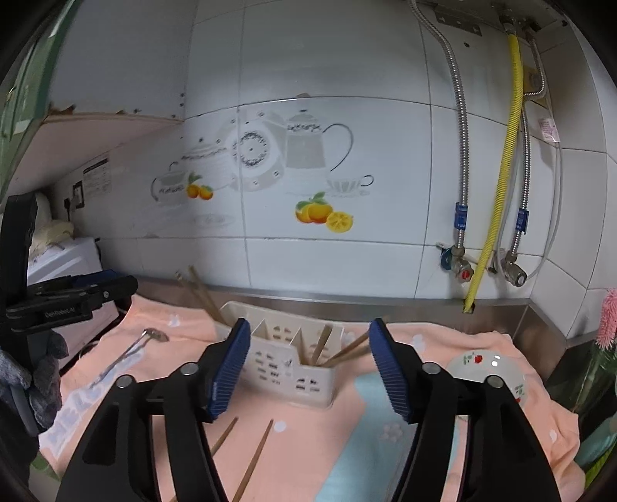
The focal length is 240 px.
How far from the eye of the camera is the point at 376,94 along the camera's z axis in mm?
302

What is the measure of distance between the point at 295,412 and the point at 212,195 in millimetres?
414

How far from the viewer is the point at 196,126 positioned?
365 millimetres

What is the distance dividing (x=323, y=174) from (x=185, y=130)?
291 millimetres

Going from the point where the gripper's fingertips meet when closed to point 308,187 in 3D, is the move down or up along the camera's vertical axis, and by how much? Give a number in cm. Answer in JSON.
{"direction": "up", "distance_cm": 16.2}

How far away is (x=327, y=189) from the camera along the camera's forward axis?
0.381m

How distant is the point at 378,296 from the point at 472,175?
0.290 m

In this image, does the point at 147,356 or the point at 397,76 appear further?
the point at 147,356

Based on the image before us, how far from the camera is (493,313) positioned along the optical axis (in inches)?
15.04

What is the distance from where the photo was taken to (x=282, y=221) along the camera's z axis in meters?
0.416

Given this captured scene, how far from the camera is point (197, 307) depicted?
49.6cm

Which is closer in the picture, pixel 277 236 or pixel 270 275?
pixel 277 236

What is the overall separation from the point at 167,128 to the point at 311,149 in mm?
310

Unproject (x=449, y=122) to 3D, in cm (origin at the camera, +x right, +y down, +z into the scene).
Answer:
(23.7, -23.5, 29.5)

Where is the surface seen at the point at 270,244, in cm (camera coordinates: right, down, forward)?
(-6.9, -3.4, 43.8)

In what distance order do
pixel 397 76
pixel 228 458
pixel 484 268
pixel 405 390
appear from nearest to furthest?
pixel 405 390 → pixel 228 458 → pixel 397 76 → pixel 484 268

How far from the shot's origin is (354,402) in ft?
1.128

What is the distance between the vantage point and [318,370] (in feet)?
0.970

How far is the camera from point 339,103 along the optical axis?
1.048ft

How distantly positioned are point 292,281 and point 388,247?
19.1 centimetres

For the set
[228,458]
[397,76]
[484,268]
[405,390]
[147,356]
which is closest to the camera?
[405,390]

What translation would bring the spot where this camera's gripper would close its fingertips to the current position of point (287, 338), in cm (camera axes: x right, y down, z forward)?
(-3.4, 8.5, 23.8)

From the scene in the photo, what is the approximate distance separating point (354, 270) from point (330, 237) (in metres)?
0.076

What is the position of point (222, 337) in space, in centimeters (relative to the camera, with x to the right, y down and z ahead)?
(-13.3, 11.6, 33.9)

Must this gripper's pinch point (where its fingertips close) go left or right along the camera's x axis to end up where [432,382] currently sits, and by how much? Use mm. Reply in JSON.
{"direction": "right", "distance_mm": 43}

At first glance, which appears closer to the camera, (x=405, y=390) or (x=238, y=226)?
(x=405, y=390)

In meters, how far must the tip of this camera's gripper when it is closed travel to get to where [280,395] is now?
0.285
